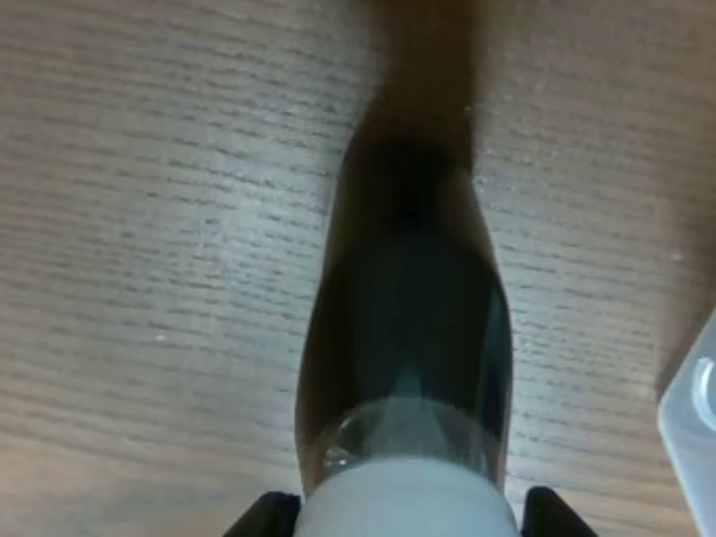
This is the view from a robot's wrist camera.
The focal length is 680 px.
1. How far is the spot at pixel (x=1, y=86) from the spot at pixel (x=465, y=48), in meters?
I'd say 0.103 m.
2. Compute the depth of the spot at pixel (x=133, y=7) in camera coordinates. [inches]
It's roughly 5.7 in from the lens.
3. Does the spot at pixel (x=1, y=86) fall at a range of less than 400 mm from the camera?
Yes.
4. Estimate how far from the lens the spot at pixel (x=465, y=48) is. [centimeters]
The spot at pixel (x=465, y=48) sits about 14.4 cm away.
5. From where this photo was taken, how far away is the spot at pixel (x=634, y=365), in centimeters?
18.1 cm, roughly.
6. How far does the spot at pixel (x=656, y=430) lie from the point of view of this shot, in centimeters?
Somewhere near 19.2 cm.
